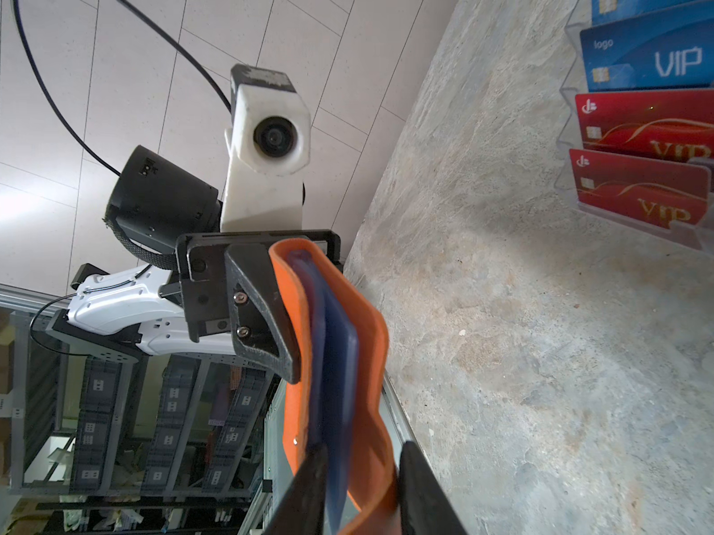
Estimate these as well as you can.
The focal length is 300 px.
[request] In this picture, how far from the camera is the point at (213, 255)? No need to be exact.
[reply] I'd say 17 cm.
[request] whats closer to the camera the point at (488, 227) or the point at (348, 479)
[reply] That's the point at (348, 479).
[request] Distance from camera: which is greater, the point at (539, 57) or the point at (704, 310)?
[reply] The more distant is the point at (539, 57).
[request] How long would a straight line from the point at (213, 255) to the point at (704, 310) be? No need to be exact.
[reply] That's roughly 29 cm.
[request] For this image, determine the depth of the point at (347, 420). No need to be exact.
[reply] Roughly 10 cm.
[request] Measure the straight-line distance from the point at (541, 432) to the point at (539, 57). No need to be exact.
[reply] Close to 37 cm.
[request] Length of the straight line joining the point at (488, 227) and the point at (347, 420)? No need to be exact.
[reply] Close to 30 cm.
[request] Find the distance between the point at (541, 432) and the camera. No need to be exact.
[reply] The camera is 23 cm from the point at (541, 432).
